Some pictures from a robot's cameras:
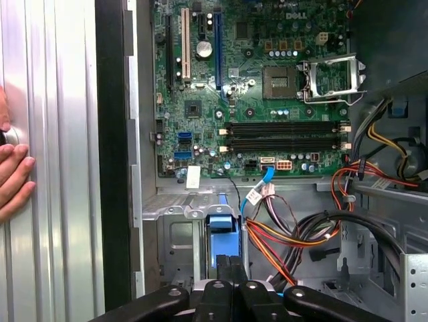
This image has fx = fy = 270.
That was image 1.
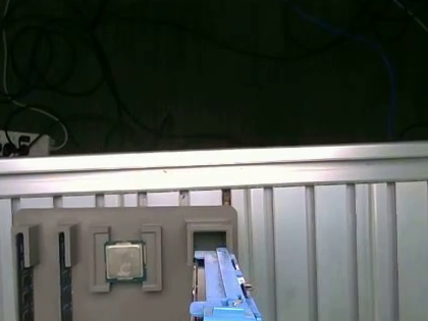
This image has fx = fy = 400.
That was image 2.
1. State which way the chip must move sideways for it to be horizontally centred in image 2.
Right.
